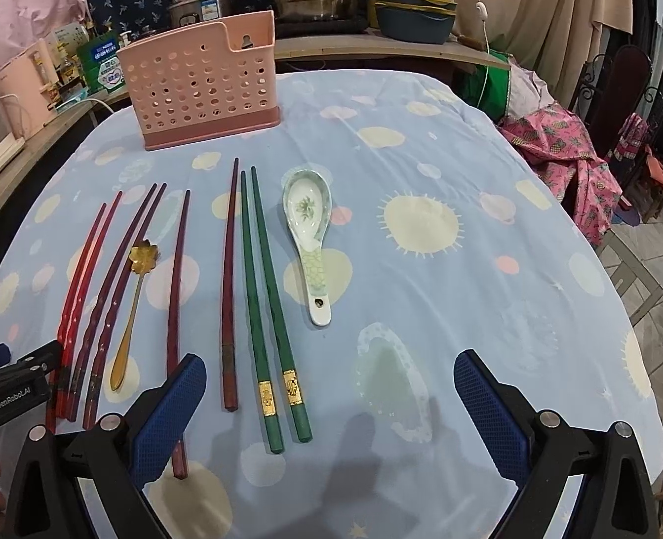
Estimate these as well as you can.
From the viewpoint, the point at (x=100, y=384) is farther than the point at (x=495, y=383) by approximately 7 centimeters.
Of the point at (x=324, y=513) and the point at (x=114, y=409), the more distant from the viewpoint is the point at (x=114, y=409).
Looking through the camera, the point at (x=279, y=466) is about 13 centimeters away.
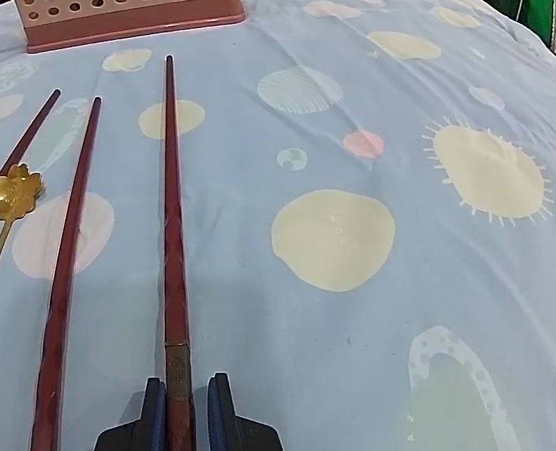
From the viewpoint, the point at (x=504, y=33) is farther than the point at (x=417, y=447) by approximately 23 centimeters.
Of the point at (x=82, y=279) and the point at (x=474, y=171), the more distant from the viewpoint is the point at (x=474, y=171).
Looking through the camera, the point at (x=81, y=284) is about 14 centimeters away.
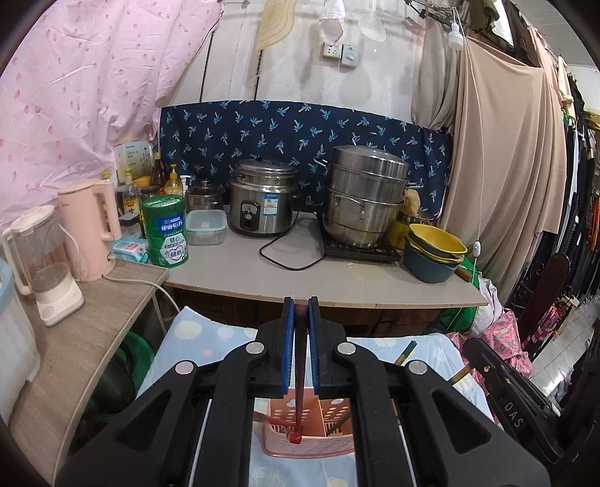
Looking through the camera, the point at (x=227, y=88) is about 91 centimeters away.
